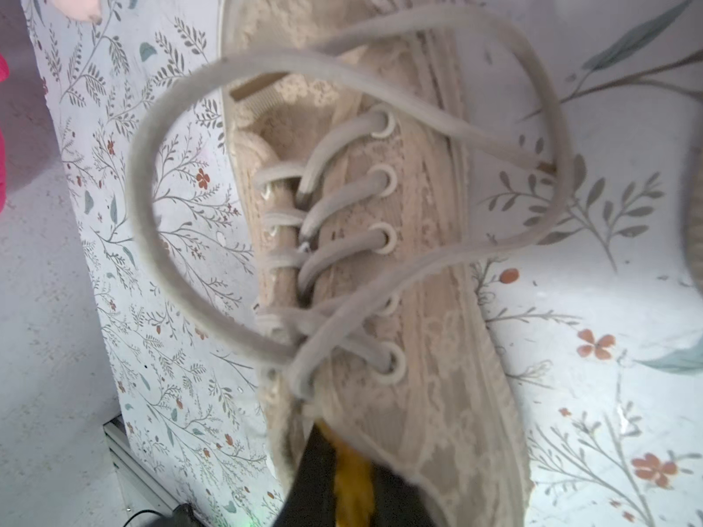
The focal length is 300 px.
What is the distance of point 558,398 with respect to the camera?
12.7 centimetres

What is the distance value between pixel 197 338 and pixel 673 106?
1.068 feet

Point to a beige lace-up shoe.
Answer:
(414, 274)

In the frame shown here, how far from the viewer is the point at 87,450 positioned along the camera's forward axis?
489 millimetres

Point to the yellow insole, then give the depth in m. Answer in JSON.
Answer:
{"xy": [353, 479], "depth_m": 0.070}

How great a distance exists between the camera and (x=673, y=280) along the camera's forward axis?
0.326ft

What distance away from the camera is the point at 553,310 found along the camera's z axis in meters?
0.12

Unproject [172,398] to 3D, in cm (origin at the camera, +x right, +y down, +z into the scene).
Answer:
(-20.0, 14.0, 33.3)

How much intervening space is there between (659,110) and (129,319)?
449 millimetres

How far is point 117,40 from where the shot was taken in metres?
0.23

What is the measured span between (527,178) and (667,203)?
0.04m

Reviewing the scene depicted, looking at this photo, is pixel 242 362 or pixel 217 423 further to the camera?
pixel 217 423

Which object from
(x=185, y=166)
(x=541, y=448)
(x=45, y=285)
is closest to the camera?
(x=541, y=448)

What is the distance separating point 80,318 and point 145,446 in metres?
0.21

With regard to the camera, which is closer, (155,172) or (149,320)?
(155,172)

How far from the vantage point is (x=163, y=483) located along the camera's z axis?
1.352 ft

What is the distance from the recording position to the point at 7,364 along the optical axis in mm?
397

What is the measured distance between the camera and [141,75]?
0.749ft

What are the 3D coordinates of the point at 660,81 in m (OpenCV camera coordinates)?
(0.097, -0.053, 0.090)
